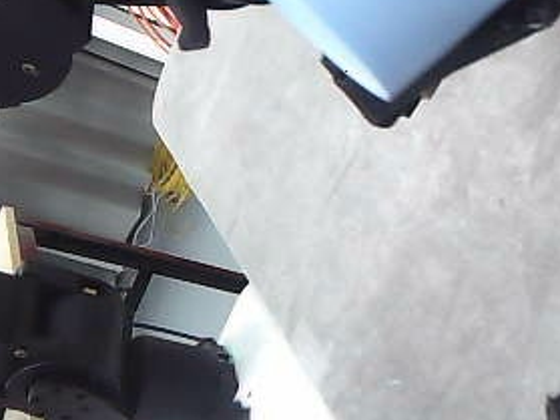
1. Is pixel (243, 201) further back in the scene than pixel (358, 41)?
yes
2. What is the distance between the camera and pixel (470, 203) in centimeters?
41.2
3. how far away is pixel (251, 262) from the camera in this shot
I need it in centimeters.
61.2
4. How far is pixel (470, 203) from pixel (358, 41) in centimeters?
23.6
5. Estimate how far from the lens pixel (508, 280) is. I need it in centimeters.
37.3
